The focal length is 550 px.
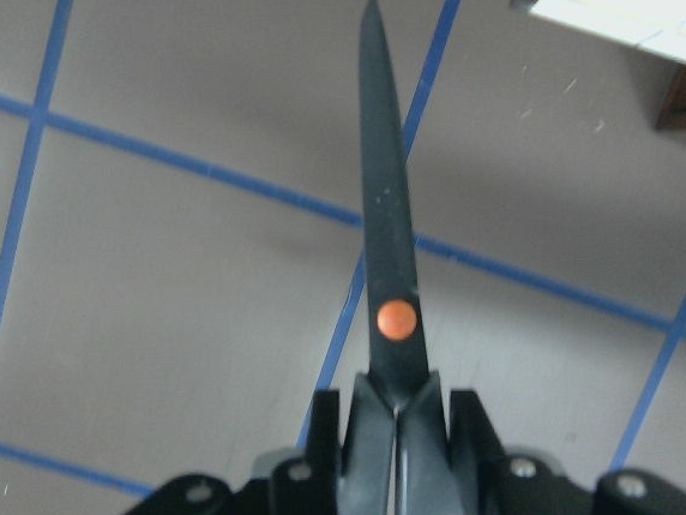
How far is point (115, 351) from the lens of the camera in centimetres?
39.9

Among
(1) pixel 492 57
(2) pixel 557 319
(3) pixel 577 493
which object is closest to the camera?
(3) pixel 577 493

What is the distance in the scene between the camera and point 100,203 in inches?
15.13

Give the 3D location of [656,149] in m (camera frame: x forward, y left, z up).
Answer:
(0.384, -0.219, 0.076)

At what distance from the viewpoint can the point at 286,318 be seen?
39.7 centimetres

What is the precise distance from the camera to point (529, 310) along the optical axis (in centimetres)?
39.8

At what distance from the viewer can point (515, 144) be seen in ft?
1.256

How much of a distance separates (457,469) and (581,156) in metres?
0.307

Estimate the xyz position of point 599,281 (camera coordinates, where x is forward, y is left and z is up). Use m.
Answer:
(0.396, -0.185, -0.017)

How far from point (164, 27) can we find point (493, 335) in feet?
1.016

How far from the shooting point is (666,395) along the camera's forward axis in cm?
40.9

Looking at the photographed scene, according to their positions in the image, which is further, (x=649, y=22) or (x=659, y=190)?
(x=659, y=190)

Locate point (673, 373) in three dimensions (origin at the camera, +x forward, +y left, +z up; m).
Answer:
(0.407, -0.246, -0.087)

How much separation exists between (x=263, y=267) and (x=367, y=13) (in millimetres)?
250

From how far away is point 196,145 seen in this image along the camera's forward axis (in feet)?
1.245

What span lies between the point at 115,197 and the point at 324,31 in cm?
18.1

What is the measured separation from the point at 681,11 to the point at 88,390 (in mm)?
418

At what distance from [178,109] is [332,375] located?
21.3cm

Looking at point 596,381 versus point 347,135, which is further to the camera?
point 596,381

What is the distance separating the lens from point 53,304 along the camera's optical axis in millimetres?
394

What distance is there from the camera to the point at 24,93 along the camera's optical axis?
0.374 m

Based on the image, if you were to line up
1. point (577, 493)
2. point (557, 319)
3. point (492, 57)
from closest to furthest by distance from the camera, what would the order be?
point (577, 493) < point (492, 57) < point (557, 319)

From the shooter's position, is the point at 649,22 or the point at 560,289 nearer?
the point at 649,22
